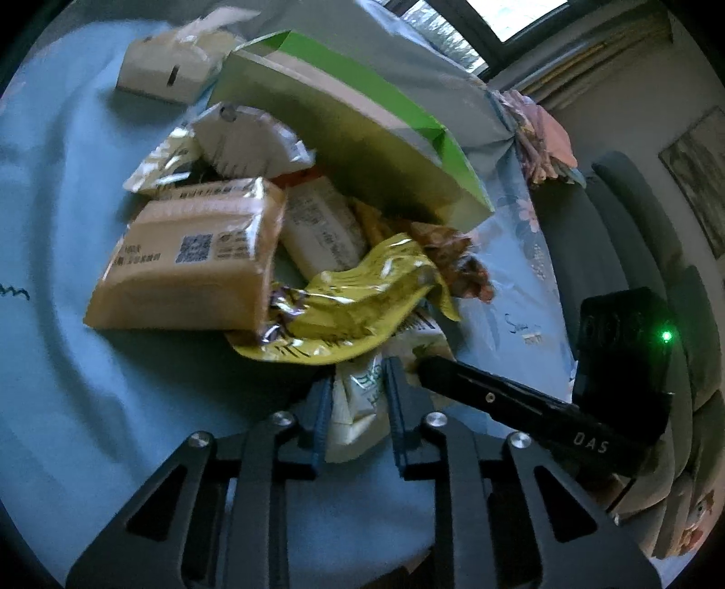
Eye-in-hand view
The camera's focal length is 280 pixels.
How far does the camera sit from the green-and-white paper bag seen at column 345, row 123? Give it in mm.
169 millimetres
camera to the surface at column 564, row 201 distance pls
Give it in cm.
76.9 centimetres
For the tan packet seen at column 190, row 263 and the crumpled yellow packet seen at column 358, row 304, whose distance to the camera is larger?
the crumpled yellow packet
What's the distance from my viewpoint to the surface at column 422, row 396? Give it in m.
0.096 metres
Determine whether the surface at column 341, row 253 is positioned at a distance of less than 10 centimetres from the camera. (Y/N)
N
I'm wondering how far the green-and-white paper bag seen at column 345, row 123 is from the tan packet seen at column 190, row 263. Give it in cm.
14.7 centimetres
